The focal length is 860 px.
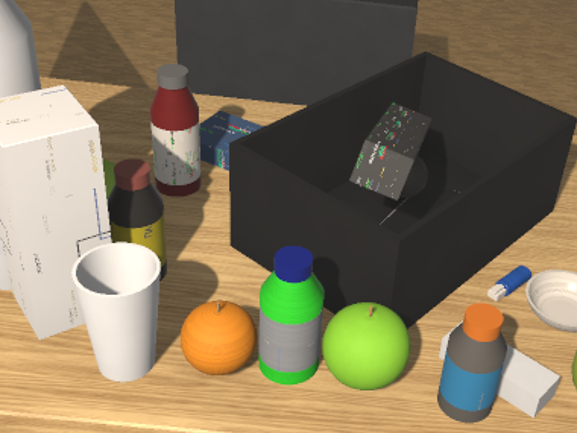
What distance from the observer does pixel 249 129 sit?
3.282ft

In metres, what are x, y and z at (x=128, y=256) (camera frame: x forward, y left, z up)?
(0.708, 0.127, -0.032)

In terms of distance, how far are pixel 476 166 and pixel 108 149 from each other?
0.42m

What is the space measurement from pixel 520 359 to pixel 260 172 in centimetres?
28.2

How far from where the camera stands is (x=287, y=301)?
0.67 meters

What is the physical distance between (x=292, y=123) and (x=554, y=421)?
370mm

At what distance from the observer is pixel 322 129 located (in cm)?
88.2

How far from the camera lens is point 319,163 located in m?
0.91

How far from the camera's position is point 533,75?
9.228 ft

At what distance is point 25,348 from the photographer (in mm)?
749

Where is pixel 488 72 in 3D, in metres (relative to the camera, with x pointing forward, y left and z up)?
(2.814, -0.666, 0.484)

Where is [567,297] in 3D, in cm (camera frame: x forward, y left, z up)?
(81.0, -27.0, -7.9)

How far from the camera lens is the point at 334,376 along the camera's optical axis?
2.298 feet

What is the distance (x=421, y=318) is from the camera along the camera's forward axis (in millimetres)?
789

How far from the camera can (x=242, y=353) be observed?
70.1cm
